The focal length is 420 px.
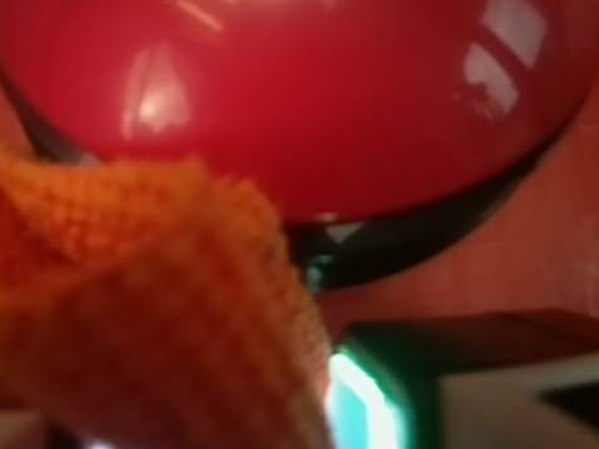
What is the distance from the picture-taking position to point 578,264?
0.074m

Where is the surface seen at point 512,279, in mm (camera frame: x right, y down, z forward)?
(36, 9, 73)

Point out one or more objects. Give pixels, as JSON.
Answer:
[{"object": "cloth", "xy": [173, 344]}]

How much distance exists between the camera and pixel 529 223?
7.4 centimetres

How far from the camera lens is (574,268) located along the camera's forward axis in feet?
0.243

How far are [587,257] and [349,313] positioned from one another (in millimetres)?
42

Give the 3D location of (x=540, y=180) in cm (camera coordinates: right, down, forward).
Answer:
(4.1, -0.7, 7.4)

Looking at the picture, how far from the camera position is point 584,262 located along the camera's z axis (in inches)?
2.93

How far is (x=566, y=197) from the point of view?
0.245 ft

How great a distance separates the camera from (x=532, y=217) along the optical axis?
74 millimetres

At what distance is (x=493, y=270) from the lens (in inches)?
2.86

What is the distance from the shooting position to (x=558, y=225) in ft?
0.243
